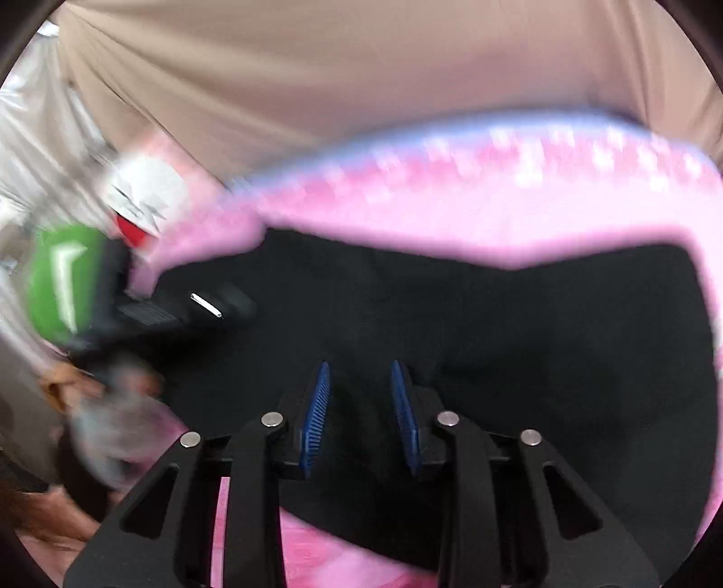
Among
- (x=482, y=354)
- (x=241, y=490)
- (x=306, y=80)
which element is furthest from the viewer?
(x=306, y=80)

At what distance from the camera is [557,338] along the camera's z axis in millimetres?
111

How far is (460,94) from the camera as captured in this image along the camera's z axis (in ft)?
1.086

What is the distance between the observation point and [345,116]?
375 millimetres

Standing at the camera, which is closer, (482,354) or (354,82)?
(482,354)

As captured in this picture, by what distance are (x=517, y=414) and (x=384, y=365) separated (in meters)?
0.071

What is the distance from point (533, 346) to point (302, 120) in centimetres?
44.8

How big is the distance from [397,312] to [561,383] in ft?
0.322

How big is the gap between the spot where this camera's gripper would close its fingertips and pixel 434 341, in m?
0.040

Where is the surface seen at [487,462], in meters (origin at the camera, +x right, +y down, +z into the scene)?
(0.032, 0.042, 0.058)

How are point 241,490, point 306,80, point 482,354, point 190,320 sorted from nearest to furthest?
1. point 241,490
2. point 482,354
3. point 190,320
4. point 306,80

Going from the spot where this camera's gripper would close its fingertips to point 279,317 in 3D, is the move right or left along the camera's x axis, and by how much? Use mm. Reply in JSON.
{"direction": "left", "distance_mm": 61}

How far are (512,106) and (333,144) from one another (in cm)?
31.3

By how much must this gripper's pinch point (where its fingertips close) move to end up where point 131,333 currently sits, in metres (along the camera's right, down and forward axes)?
(-0.158, -0.014, 0.010)

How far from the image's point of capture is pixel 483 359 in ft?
0.398

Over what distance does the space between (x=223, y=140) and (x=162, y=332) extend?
41.4cm

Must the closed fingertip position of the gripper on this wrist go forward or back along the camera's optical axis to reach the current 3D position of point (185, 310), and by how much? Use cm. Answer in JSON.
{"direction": "forward", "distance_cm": 5.9}

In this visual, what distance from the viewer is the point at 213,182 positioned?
0.491 metres

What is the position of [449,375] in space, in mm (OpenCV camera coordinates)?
(41, 36, 124)

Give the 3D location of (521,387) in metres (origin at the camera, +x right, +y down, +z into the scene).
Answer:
(0.072, 0.039, 0.106)

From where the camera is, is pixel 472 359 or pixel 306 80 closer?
pixel 472 359

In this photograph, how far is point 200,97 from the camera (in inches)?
12.91

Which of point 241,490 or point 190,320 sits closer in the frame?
point 241,490

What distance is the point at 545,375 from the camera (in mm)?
104

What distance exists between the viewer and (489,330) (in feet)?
0.425

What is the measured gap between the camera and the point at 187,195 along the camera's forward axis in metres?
0.514

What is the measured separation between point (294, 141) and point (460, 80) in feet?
0.969
